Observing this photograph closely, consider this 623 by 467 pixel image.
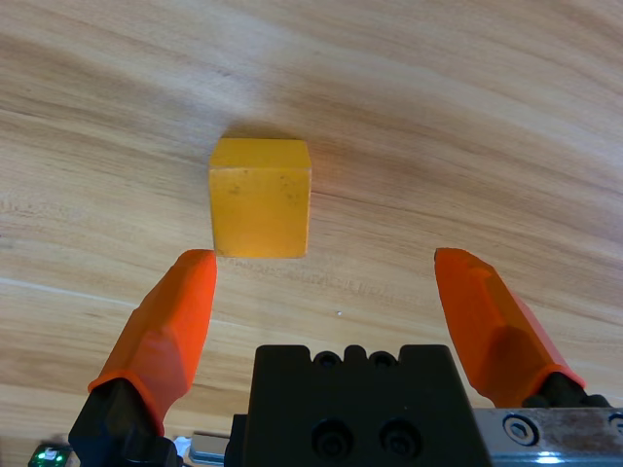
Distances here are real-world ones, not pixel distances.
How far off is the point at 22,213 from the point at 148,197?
0.064 metres

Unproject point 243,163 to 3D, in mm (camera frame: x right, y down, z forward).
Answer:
(-26, -29, 145)

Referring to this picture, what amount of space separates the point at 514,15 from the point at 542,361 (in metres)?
0.138

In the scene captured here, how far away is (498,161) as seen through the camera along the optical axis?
18.6 cm

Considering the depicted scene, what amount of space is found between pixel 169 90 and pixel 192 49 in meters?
0.020

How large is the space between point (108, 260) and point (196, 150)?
8.1cm

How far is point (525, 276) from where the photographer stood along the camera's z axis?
0.224m

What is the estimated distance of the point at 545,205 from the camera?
0.656 feet

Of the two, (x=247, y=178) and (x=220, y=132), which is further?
(x=220, y=132)

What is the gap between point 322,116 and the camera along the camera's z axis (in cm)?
17.0

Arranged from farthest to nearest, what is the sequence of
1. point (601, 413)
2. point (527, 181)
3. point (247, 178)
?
1. point (527, 181)
2. point (247, 178)
3. point (601, 413)

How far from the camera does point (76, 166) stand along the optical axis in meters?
0.176

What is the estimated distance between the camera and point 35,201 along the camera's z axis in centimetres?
18.4

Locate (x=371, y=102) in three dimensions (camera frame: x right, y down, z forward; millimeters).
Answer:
(27, -61, 168)

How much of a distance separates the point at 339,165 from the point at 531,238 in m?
0.118

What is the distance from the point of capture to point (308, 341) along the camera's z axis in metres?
0.242

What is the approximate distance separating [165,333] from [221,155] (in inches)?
3.08

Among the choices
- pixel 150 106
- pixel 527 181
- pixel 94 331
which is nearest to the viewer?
pixel 150 106

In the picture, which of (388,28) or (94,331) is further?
(94,331)

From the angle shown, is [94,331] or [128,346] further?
[94,331]

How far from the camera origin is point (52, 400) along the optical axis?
259mm

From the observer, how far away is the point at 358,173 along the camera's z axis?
0.608 feet

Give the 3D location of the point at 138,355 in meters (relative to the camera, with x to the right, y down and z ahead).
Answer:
(-0.041, 0.027, 0.090)
